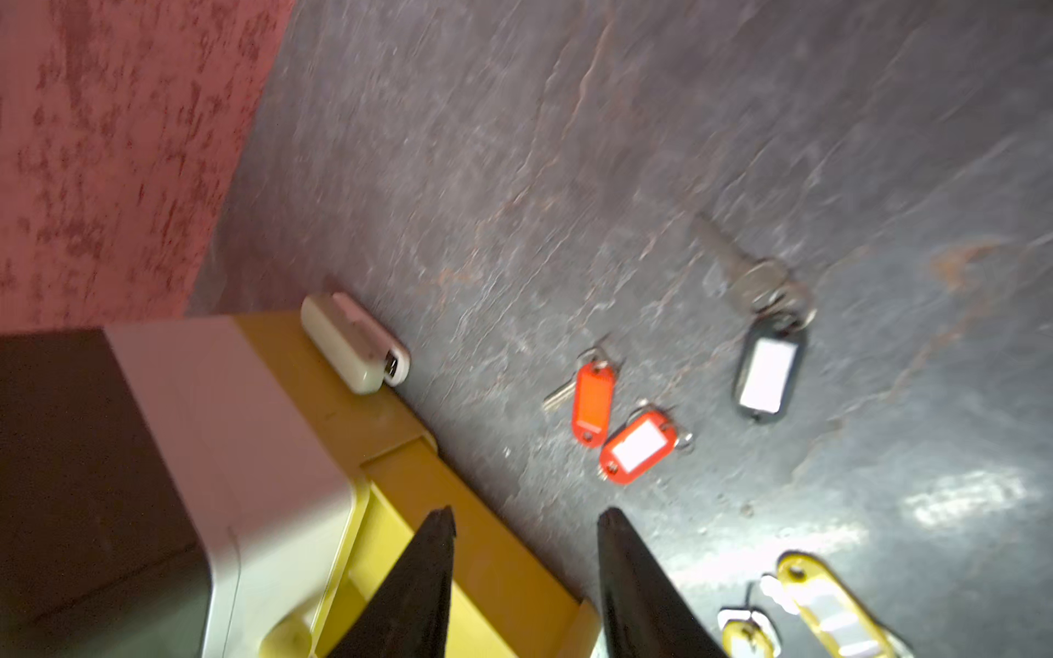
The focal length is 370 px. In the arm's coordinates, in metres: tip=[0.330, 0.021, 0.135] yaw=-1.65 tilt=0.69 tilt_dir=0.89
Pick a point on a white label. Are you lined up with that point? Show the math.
White label: at (773, 352)
Going straight down, the gripper lands at: (653, 403)
Error right in the picture ≈ 0.052 m
Error up in the picture ≈ 0.031 m
Picture right, in the arm's axes = (cos(yaw), sin(yaw)) = (cos(-1.65), sin(-1.65)) = (-0.079, -0.997)
Picture up, in the arm's axes = (-sin(yaw), cos(yaw)) = (0.997, -0.079)
Move = error right * picture right + error up * picture up = 0.052 * (-0.079, -0.997) + 0.031 * (0.997, -0.079) = (0.027, -0.054) m
Goal = tip + move = (0.330, 0.021) + (0.027, -0.054) = (0.357, -0.033) m
Distance to move = sqrt(0.027^2 + (-0.054)^2) = 0.060 m
Lined up (within 0.02 m)? 0.060 >= 0.02, so no
